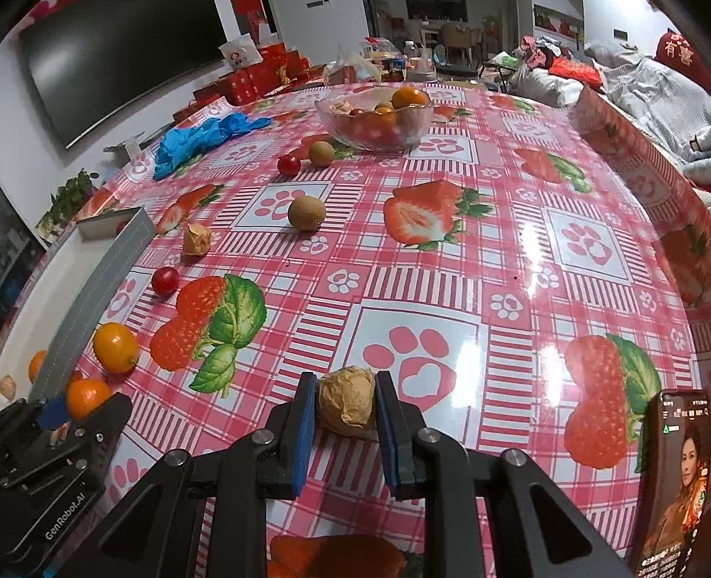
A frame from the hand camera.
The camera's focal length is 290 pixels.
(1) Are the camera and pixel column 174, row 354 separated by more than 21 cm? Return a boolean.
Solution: false
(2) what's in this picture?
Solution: A black robot gripper is at a tan, wrinkled round item on a table with a pink strawberry-and-paw-print tablecloth, with small fruits, a clear bowl, a tray and a blue crumpled item around it.
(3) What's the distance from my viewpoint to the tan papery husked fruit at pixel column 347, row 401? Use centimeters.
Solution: 10.1 cm
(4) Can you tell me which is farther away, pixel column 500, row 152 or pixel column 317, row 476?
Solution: pixel column 500, row 152
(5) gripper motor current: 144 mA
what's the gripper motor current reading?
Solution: The gripper motor current is 144 mA.
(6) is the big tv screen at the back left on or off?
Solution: It looks off, the screen is dark.
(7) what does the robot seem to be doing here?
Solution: picking up a small tan round item
